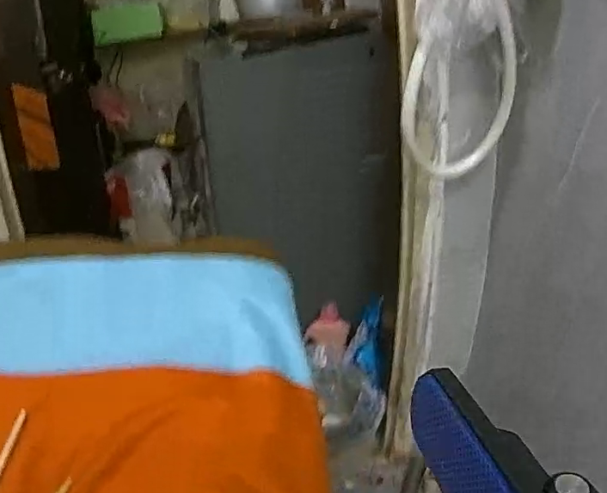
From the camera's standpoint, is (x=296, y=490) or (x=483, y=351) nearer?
(x=296, y=490)

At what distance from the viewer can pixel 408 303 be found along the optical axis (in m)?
0.995

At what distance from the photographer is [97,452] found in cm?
28.7

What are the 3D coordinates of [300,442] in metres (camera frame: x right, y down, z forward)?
(0.002, 0.127, 0.330)

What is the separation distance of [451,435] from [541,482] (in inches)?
0.95

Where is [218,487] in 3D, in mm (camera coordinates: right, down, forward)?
(-43, 137, 276)

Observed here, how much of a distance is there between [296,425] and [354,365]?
36.36 inches

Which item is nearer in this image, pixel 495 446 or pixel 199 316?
pixel 495 446

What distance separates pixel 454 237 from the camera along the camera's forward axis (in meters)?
0.891

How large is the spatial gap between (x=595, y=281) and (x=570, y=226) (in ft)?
0.276

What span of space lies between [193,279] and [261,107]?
2.367 ft

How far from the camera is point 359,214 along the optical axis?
4.217 feet

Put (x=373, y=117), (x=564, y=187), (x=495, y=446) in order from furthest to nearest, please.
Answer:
(x=373, y=117), (x=564, y=187), (x=495, y=446)

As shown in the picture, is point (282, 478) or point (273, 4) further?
point (273, 4)

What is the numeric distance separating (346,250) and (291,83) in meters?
0.440

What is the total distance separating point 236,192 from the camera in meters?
1.179

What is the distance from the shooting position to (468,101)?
0.776 m

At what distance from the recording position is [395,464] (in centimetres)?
117.2

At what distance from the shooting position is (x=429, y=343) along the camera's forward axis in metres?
1.000

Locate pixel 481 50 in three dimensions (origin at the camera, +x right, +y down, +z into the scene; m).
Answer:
(0.274, -0.281, 0.718)

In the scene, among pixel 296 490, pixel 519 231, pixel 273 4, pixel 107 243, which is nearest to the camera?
pixel 296 490

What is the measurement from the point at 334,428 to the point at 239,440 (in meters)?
0.942

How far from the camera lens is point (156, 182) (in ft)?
5.469
